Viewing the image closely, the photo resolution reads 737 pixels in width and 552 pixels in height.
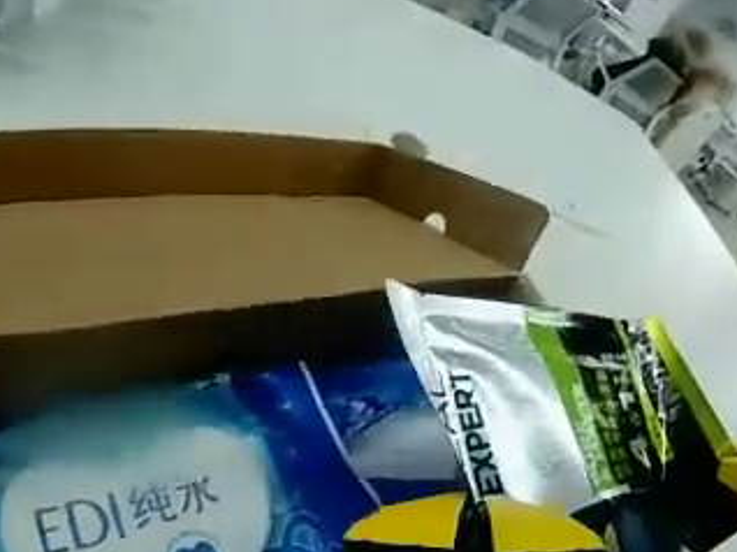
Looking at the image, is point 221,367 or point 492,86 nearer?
point 221,367

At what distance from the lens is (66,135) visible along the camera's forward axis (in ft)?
0.755

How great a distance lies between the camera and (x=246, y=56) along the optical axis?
0.466 m

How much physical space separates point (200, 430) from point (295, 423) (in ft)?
0.124

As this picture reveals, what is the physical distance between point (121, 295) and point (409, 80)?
1.678 feet

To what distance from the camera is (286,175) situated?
0.317 metres

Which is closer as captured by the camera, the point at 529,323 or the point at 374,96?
the point at 529,323

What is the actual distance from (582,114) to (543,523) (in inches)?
36.03

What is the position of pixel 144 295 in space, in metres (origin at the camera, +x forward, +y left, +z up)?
(0.162, 0.081, -0.007)

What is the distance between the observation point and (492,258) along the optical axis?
0.855 feet

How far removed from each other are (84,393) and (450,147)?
1.439 ft

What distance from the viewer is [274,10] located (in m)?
0.570

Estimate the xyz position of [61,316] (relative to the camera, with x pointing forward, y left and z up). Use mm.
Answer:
(137, 103, -13)

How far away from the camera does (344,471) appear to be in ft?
0.577

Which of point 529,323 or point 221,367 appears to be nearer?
point 529,323

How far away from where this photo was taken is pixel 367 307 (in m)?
0.201

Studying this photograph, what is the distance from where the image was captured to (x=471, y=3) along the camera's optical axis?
243.4 centimetres
